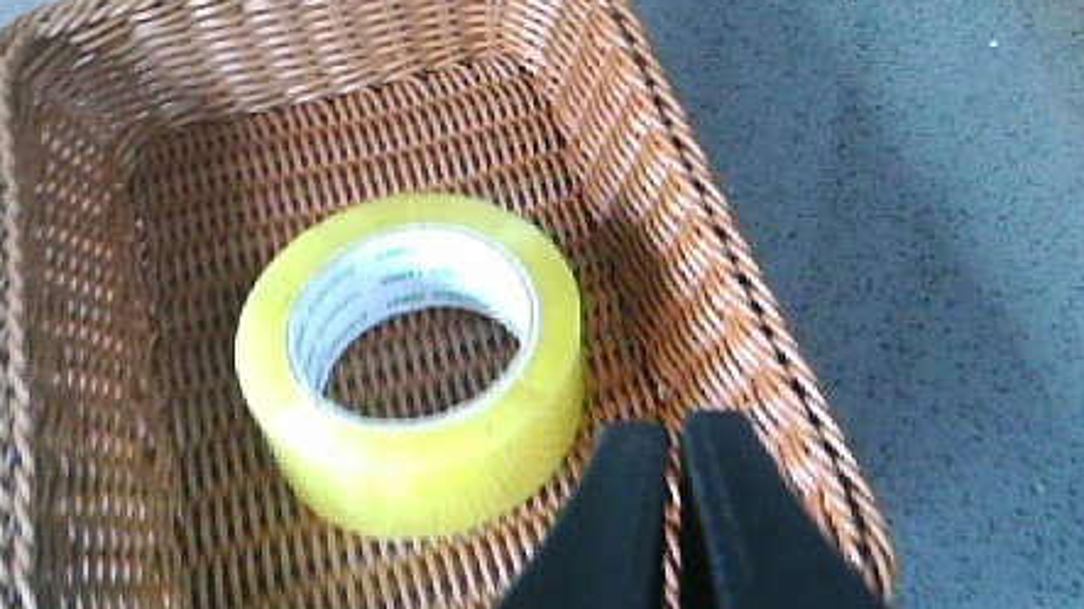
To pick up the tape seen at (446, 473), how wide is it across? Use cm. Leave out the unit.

10.7

